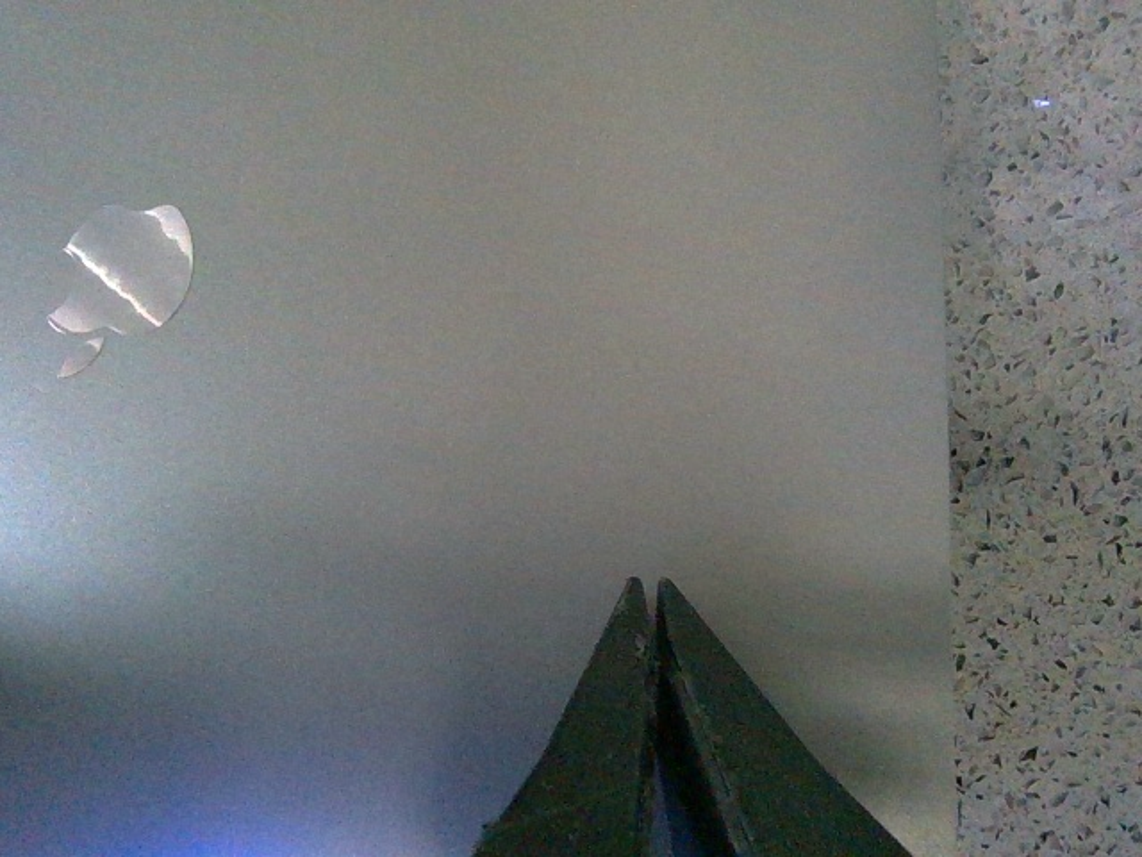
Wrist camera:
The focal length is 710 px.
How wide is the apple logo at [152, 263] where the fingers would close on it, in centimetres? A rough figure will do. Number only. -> 2
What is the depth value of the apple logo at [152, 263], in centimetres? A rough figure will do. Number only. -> 12
